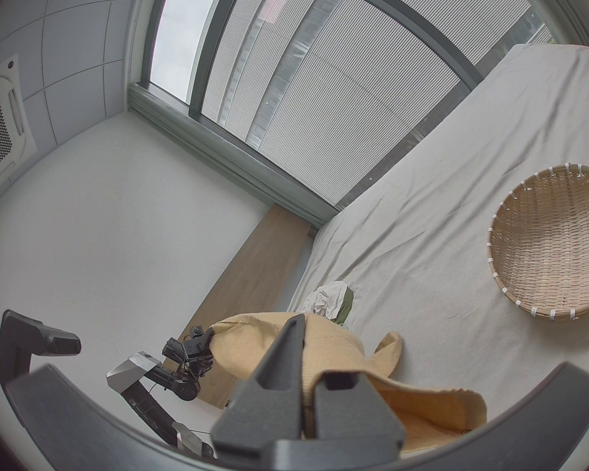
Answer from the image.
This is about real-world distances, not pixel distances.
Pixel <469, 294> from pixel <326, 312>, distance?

Just about 0.536 m.

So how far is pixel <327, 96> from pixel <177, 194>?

About 1.339 m.

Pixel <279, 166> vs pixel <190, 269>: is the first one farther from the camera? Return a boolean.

True

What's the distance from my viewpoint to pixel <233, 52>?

Its depth is about 0.983 m.

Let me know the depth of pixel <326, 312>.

It's 0.738 m away.

